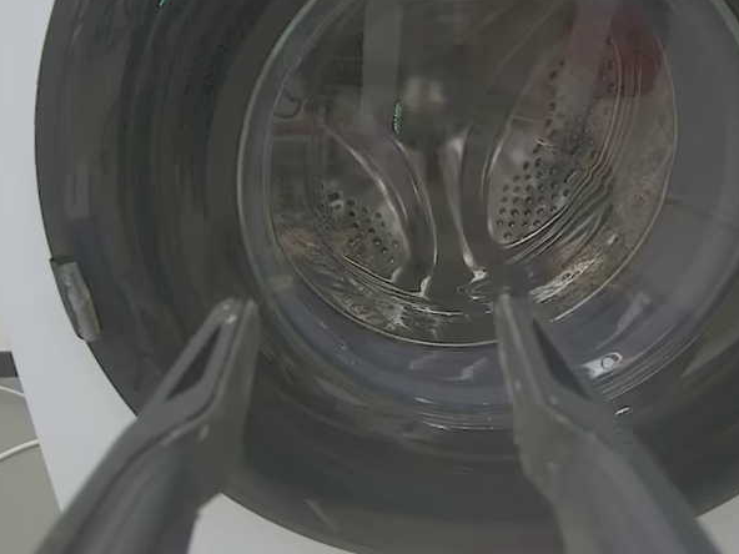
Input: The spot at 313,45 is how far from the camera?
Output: The depth is 33.2 centimetres.
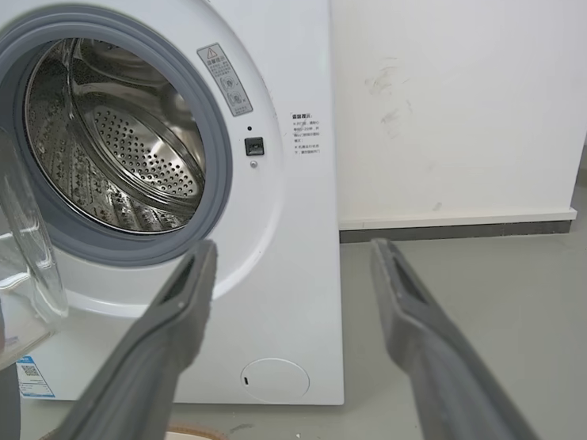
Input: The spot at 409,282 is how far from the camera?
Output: The depth is 9.7 centimetres.
